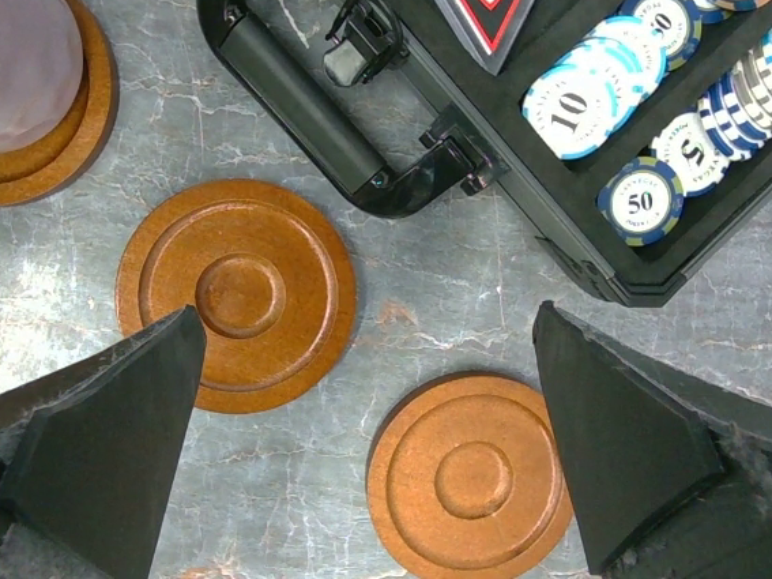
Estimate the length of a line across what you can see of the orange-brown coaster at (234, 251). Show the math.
Actual size ≈ 10.8 cm
Edge pixels: (156, 208), (325, 374)
Apparent size = sqrt((325 - 156)^2 + (374 - 208)^2) = 237 px
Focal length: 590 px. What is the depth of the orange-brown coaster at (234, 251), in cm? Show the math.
Distance = focal length * actual size / apparent size = 590 * 10.8 / 237 = 26.9 cm
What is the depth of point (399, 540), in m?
0.289
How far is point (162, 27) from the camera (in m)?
0.270
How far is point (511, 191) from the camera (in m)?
0.264
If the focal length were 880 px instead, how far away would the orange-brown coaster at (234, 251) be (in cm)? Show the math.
Distance = focal length * actual size / apparent size = 880 * 10.8 / 237 = 40.1 cm
